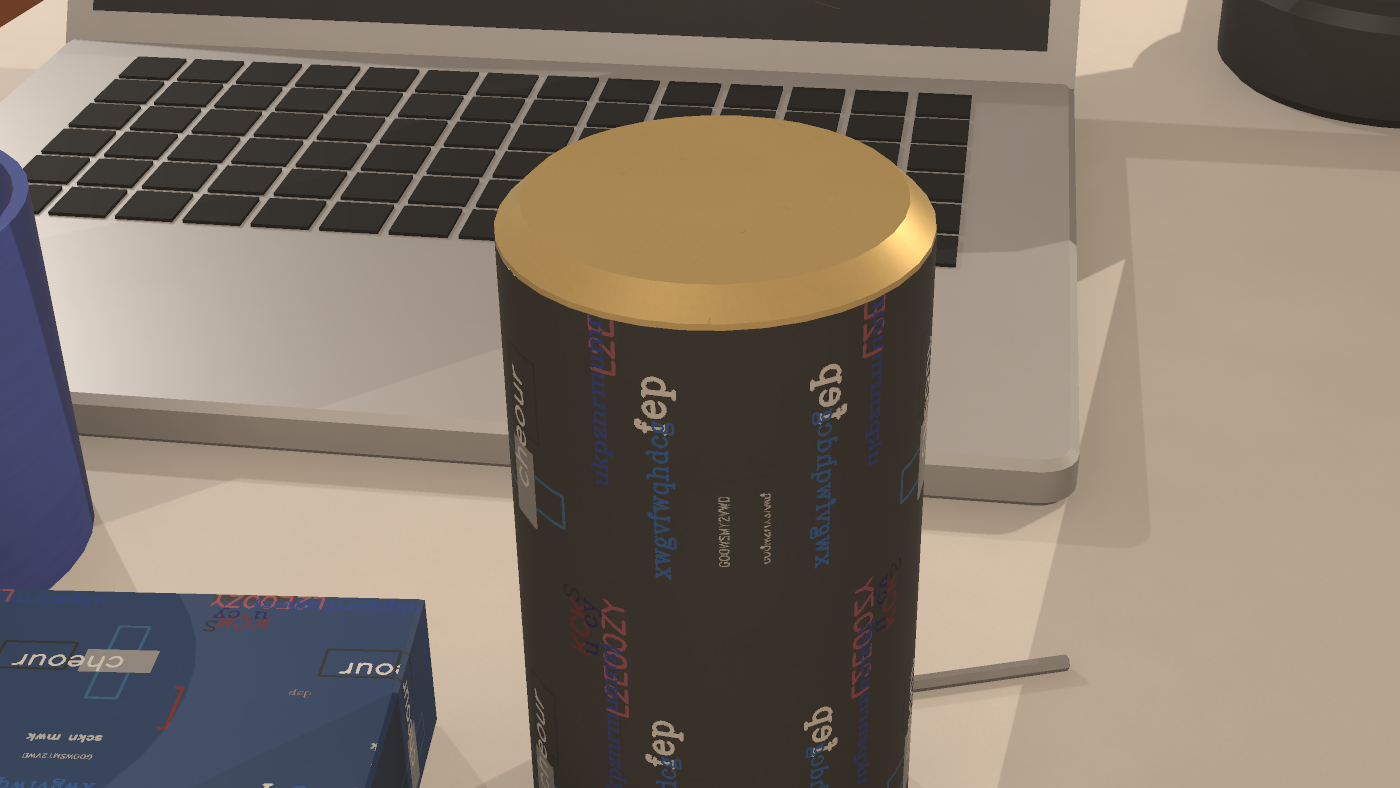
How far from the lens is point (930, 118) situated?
59.7cm

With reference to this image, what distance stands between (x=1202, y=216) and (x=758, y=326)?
1.059ft

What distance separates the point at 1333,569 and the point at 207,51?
15.60 inches

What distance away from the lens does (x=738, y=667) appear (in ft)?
1.01

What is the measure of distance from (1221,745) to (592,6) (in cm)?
34.6

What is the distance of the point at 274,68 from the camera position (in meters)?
0.64

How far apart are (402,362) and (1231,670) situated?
0.663 feet

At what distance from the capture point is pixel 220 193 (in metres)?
0.56

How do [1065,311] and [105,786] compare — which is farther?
[1065,311]

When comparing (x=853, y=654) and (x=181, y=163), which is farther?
(x=181, y=163)

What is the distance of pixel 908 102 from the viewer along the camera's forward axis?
2.002 feet

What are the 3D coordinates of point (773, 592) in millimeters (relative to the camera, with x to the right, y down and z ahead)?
(11, 29, 301)

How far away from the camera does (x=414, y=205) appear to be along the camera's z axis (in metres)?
0.55

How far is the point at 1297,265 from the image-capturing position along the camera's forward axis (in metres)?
0.54

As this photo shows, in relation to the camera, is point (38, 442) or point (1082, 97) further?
point (1082, 97)

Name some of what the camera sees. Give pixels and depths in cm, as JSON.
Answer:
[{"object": "laptop", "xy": [389, 145], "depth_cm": 58.5}]

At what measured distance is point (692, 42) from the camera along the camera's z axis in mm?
636

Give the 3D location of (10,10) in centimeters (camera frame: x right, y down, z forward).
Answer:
(-105.0, -58.4, 310.3)
